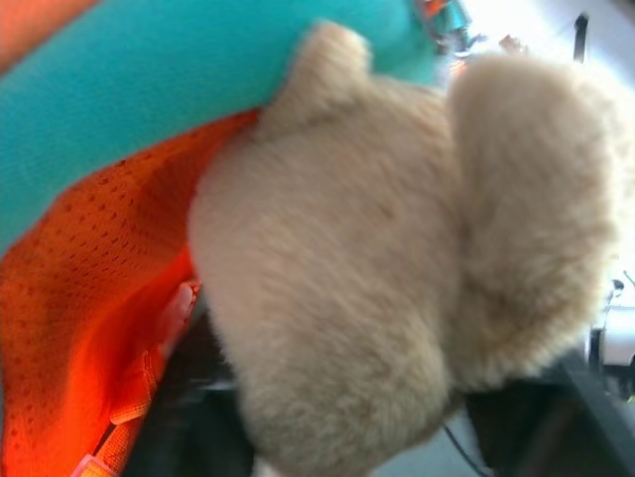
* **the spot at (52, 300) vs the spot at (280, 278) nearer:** spot at (280, 278)
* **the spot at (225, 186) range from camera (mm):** 64
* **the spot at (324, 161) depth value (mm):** 57
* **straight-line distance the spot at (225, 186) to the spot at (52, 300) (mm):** 55
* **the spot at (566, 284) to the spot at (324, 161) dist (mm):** 38
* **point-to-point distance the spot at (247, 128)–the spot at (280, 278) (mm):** 25
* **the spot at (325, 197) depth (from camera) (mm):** 56
